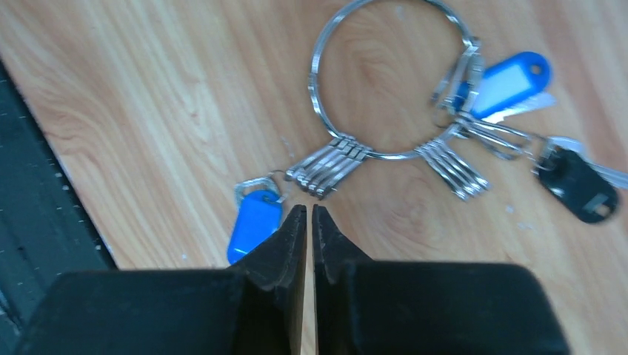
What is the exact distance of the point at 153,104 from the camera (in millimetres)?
169

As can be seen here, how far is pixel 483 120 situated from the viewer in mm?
159

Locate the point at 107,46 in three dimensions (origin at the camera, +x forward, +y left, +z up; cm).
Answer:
(16.7, 10.8, 6.8)

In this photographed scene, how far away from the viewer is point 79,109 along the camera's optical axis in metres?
0.171

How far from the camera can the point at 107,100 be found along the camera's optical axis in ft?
0.557

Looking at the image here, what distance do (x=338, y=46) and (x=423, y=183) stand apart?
0.084 meters

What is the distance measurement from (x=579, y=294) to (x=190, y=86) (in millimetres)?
236

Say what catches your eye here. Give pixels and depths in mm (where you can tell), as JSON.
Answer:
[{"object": "keyring", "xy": [314, 81]}, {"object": "black-headed key", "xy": [578, 185], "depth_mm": 159}, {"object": "blue tag", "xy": [254, 222], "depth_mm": 168}, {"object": "blue-tagged key", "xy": [507, 83], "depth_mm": 156}]

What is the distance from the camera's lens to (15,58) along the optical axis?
0.170 m

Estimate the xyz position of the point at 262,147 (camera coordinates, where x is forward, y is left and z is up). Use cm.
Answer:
(16.9, 2.6, 1.5)

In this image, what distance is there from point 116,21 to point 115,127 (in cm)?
5.6

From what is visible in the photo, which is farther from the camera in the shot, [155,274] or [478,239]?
[478,239]

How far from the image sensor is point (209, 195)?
173mm

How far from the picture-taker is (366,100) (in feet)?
0.537

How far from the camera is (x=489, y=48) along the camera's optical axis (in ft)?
0.518

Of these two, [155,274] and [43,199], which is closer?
[155,274]
